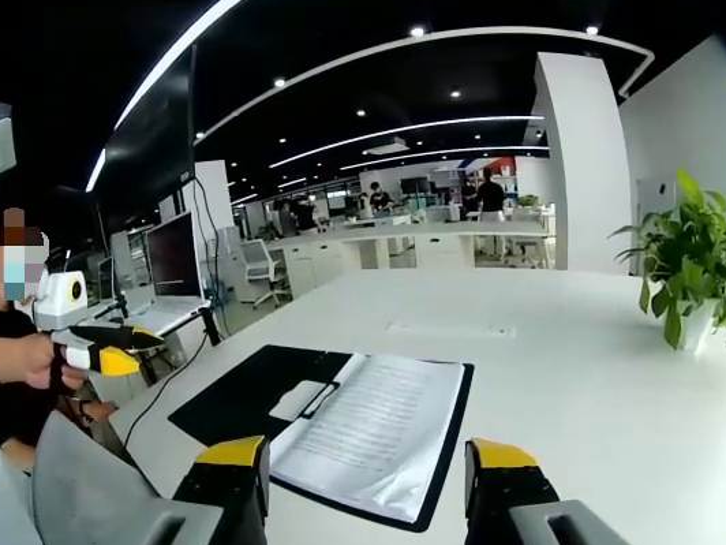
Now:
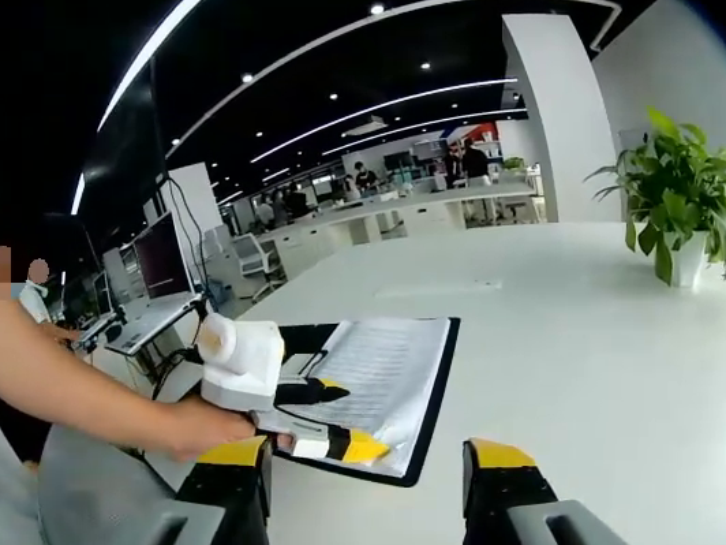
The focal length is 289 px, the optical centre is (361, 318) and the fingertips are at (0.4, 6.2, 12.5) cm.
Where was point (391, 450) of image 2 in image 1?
[403, 495]
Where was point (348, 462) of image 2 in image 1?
[358, 502]
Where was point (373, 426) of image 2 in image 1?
[385, 470]
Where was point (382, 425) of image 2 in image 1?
[395, 469]
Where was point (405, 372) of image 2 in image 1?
[419, 416]
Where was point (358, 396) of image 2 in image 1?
[371, 436]
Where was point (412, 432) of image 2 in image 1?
[424, 479]
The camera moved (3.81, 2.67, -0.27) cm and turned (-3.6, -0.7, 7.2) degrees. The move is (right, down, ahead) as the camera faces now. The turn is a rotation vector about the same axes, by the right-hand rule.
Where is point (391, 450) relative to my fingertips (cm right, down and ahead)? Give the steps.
Same point in image 1: (403, 495)
Lens distortion: too large to triangulate
Depth by eye ≈ 26.4 cm
Right of the camera ≈ 2.9 cm
Down from the camera ≈ 13.0 cm
From the fingertips = (right, down, depth) − fingertips = (2.9, 13.0, 26.4) − (0.4, 6.2, 12.5) = (2.5, 6.8, 13.9) cm
Between the fingers? no
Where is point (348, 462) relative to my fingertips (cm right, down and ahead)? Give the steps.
Same point in image 1: (358, 502)
Lens distortion: too large to triangulate
Depth by eye ≈ 25.3 cm
Right of the camera ≈ -1.3 cm
Down from the camera ≈ 13.8 cm
From the fingertips = (right, down, depth) − fingertips = (-1.3, 13.8, 25.3) − (0.4, 6.2, 12.5) = (-1.7, 7.6, 12.8) cm
Between the fingers? no
